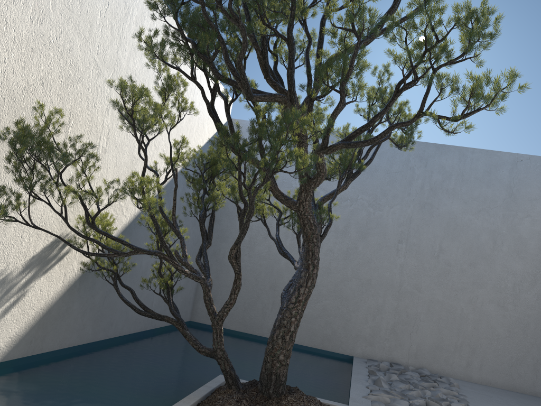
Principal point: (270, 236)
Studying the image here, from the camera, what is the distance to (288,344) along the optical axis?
113 inches

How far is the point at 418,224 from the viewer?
5.71m

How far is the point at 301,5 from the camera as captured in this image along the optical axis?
8.42 feet

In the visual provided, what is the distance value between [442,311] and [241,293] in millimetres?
2476

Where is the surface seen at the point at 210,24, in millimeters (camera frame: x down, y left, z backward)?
(-1011, 285, -2221)

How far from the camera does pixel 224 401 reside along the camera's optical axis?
286 centimetres

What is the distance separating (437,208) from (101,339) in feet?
13.3

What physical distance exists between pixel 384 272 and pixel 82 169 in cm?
403

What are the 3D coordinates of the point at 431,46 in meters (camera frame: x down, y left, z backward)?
(-0.85, -0.71, -2.07)

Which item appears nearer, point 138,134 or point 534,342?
point 138,134

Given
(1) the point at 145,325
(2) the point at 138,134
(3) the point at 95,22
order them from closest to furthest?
(3) the point at 95,22 → (2) the point at 138,134 → (1) the point at 145,325

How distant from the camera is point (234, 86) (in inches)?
100

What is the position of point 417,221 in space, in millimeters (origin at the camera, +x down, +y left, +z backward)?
(-192, -1799, -5712)

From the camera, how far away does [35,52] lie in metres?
2.76

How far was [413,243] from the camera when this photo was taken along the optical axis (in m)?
5.70

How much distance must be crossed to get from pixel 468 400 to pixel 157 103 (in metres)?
3.78

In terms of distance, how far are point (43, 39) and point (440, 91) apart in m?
2.31

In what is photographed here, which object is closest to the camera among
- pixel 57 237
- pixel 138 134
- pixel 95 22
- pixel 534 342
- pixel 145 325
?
pixel 57 237

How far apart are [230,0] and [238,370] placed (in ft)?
9.79

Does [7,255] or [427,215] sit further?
[427,215]

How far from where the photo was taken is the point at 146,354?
4.01 m

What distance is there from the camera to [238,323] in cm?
601

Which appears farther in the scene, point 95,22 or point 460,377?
point 460,377
